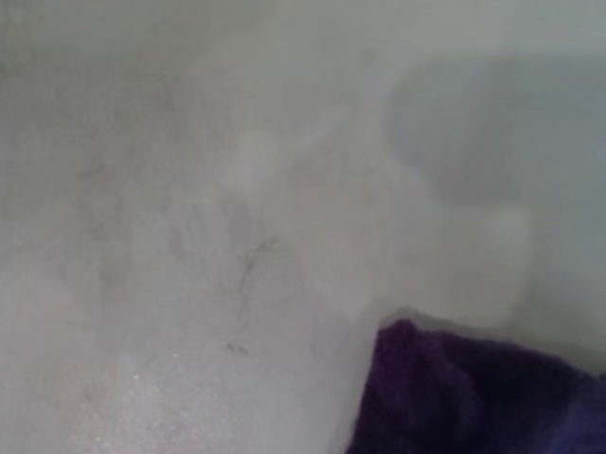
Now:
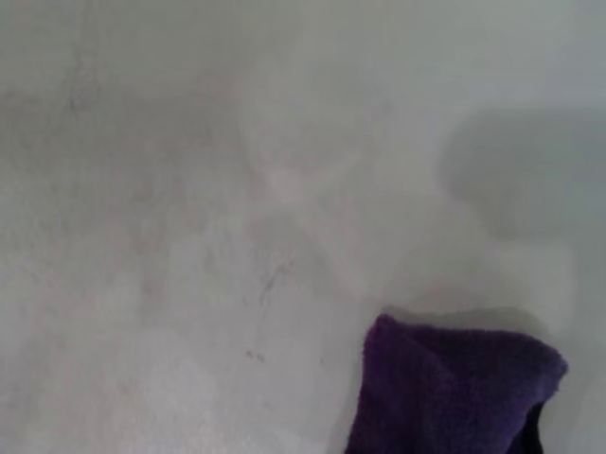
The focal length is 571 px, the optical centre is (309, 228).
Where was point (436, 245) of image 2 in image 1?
[432, 212]
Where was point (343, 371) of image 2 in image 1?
[337, 358]
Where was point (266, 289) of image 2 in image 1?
[245, 273]
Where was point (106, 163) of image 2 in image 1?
[45, 134]
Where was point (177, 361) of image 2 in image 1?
[147, 362]
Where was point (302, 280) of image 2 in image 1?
[286, 260]
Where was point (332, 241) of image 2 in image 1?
[318, 214]
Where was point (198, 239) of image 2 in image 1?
[162, 220]
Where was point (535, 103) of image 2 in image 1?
[534, 47]
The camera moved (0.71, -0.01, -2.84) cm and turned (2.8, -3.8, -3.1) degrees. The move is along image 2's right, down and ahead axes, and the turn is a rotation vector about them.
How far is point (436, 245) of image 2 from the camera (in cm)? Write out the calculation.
Same point in image 1: (432, 212)
Lens distortion: small
With the camera's turn undone = (432, 212) rotated by (-2.8, 3.8, 3.1) degrees = (472, 248)
Parallax in x = 472 - 436 = 36 px
Pixels from centre = 472 - 309 = 163 px
Depth = (focal length * move right - pixels from centre * move ahead) / parallax = (571 * 0.71 - 163 * (-2.84)) / 36 = (405.41 - (-462.92)) / 36 = 868.33 / 36 = 24.1 cm
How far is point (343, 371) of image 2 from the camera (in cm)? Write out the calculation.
Same point in image 1: (337, 358)
Lens distortion: small
With the camera's turn undone = (337, 358) rotated by (-2.8, 3.8, 3.1) degrees = (368, 391)
Parallax in x = 368 - 343 = 25 px
Pixels from centre = 368 - 309 = 59 px
Depth = (focal length * move right - pixels from centre * move ahead) / parallax = (571 * 0.71 - 59 * (-2.84)) / 25 = (405.41 - (-167.56)) / 25 = 572.97 / 25 = 22.9 cm
